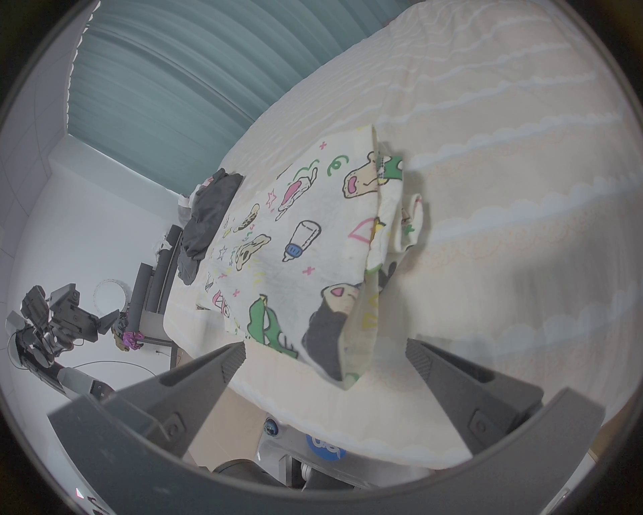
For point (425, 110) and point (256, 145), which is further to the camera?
point (256, 145)

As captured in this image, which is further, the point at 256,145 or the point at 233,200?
the point at 256,145

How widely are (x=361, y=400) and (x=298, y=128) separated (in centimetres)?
48.3

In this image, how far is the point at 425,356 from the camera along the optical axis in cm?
6.8

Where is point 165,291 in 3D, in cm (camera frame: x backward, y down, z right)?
(-168.3, 41.3, -193.6)

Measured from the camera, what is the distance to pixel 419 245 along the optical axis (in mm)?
113

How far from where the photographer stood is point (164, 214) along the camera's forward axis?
183.2cm

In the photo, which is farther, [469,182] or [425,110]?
[425,110]

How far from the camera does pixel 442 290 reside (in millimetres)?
94

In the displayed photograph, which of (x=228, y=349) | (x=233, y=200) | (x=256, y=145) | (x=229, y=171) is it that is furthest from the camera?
(x=229, y=171)

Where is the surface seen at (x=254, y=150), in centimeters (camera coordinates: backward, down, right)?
(-57.5, -41.1, -25.7)

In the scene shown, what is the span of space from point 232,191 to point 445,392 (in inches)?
22.45

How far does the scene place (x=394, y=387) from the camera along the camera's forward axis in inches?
3.61

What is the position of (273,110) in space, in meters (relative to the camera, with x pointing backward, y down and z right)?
(-0.775, -0.822, -0.267)

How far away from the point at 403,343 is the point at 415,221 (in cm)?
8.2

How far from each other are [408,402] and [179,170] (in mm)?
2700

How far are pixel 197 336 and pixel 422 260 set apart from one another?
0.448m

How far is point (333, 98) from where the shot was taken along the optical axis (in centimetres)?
31.1

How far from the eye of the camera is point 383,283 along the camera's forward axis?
114mm

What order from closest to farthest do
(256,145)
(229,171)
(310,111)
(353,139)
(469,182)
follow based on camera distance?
(469,182), (353,139), (310,111), (256,145), (229,171)

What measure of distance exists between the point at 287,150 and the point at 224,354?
1.253 feet

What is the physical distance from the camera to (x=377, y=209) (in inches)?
4.08

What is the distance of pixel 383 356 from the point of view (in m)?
0.103
